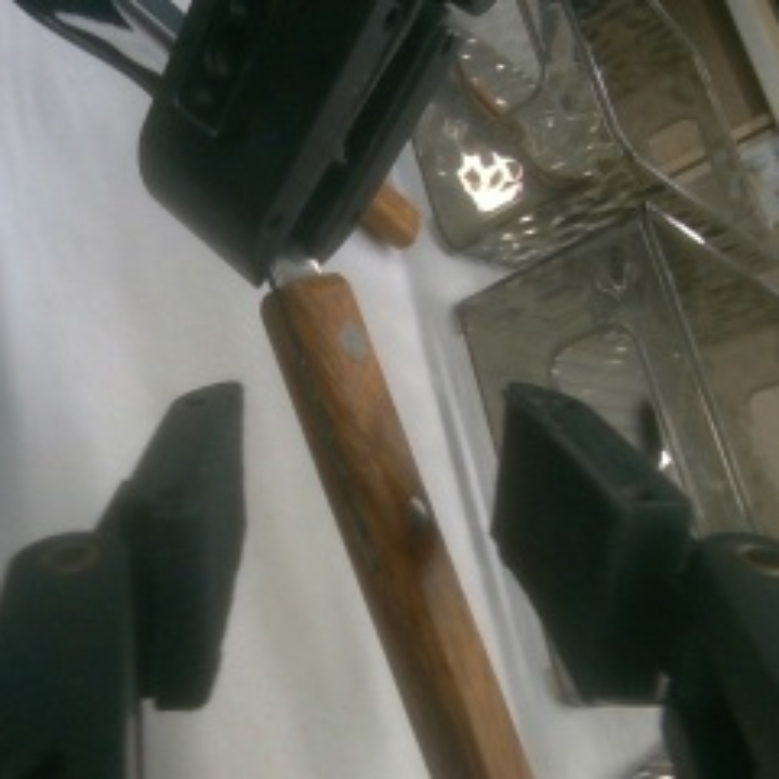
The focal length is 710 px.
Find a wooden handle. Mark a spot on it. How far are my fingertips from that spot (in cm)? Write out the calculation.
Where the fingertips would meet: at (363, 431), depth ~ 11.2 cm
Wooden handle: at (345, 404), depth ~ 9.7 cm
Forward = object depth - fingertip depth = 9.7 - 11.2 = -1.5 cm
Right of the fingertips ~ -0.4 cm
Down from the fingertips ~ -0.5 cm
Straight-line distance = sqrt(forward**2 + right**2 + down**2) = sqrt((-1.5)**2 + (-0.4)**2 + (-0.5)**2) = 1.6 cm
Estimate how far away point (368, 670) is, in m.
0.181
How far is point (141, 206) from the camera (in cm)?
17.9
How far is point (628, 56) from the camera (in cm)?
44.1
